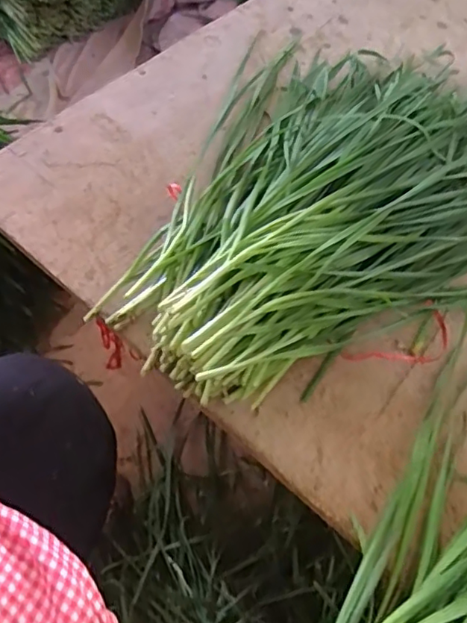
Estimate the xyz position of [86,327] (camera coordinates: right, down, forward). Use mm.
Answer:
(-219, 24, 845)

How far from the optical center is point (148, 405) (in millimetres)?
802

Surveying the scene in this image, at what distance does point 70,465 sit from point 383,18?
632 mm

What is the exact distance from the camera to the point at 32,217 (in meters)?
0.483

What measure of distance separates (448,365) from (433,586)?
6.64 inches

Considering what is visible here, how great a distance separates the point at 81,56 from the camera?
1.173 metres

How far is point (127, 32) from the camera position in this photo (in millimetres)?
1186

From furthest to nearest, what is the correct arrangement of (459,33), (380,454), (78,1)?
(78,1)
(459,33)
(380,454)

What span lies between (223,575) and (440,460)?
14.63 inches

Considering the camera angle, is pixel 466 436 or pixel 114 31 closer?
pixel 466 436

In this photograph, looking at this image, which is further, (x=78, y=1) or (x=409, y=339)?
(x=78, y=1)

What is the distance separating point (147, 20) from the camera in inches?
46.44

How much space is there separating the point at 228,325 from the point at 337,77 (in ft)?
1.180

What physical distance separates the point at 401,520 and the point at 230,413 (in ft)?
0.425

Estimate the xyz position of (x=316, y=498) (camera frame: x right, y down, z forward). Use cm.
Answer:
(5.5, 12.5, 39.3)

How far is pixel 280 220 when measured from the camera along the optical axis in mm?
412

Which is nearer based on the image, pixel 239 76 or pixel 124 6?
pixel 239 76

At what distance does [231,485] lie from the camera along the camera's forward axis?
0.760 meters

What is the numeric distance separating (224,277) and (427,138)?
0.820 ft

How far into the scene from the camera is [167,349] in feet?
1.373

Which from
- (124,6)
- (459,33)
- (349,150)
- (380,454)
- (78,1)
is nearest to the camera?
(380,454)

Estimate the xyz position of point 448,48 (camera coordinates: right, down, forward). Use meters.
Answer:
(0.246, -0.301, 0.642)

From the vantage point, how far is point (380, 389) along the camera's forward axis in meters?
0.434
